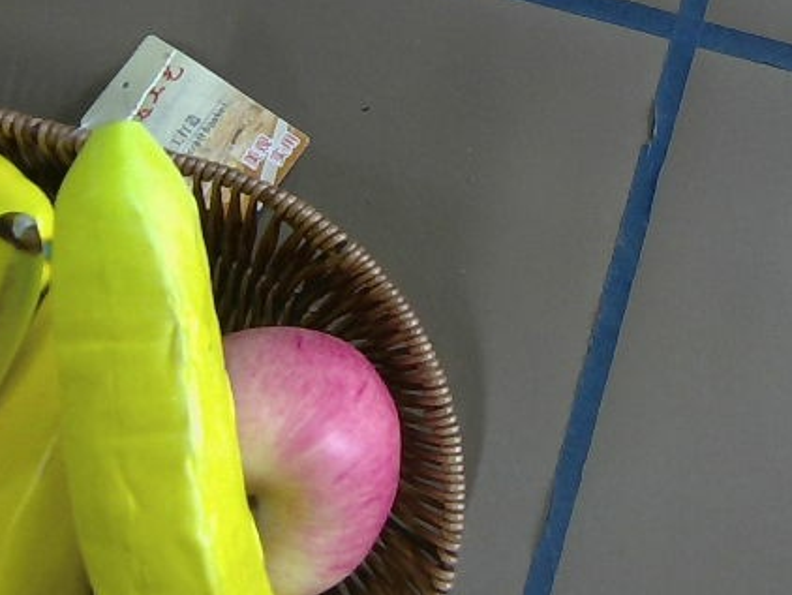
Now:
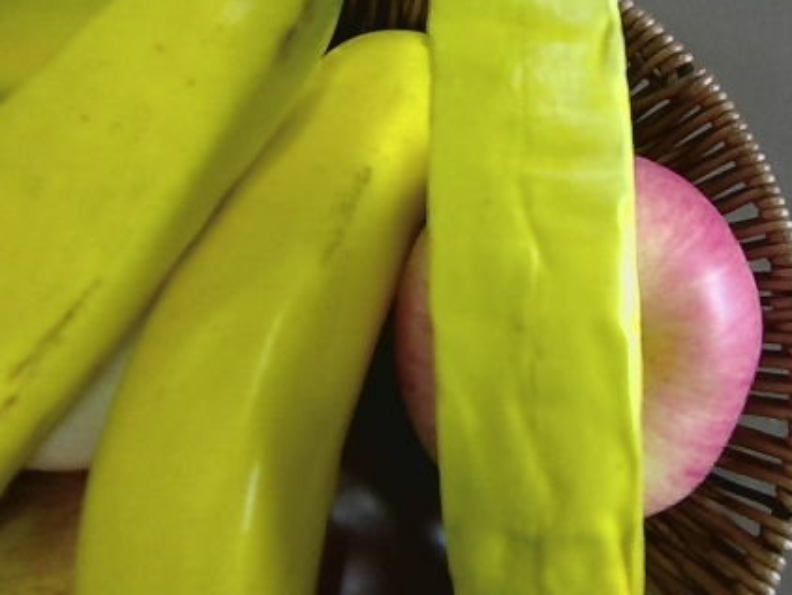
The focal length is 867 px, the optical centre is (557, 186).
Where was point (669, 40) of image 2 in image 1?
[325, 225]
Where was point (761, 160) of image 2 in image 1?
[405, 309]
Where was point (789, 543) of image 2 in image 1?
[448, 585]
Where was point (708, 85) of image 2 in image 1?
[358, 256]
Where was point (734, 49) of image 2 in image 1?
[421, 182]
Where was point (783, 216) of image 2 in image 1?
[426, 350]
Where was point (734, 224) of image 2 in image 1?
[392, 358]
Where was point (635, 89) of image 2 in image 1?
[312, 257]
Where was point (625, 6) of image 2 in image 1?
[286, 204]
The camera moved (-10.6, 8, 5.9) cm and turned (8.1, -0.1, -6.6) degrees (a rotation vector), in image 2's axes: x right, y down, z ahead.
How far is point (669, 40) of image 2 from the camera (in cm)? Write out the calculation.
Same point in image 1: (325, 225)
Lens distortion: small
Corrected for the turn = (325, 225) rotated by (-8.1, 0.1, 6.6) degrees = (313, 322)
Disparity in x = 313 − 669 = -356 px
Pixels from centre = 313 − 557 = -244 px
Depth = (focal length × move right − pixels from centre × move ahead) / disparity = (867 × (-10.6) − (-244) × 5.9) / (-356) = (-9190.2 − (-1439.6)) / (-356) = -7750.6 / (-356) = 21.8 cm
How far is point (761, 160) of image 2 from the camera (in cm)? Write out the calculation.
Same point in image 1: (405, 309)
Lens distortion: small
Corrected for the turn = (405, 309) rotated by (-8.1, 0.1, 6.6) degrees = (381, 418)
Disparity in x = 381 − 761 = -380 px
Pixels from centre = 381 − 557 = -176 px
Depth = (focal length × move right − pixels from centre × move ahead) / disparity = (867 × (-10.6) − (-176) × 5.9) / (-380) = (-9190.2 − (-1038.4)) / (-380) = -8151.8 / (-380) = 21.5 cm
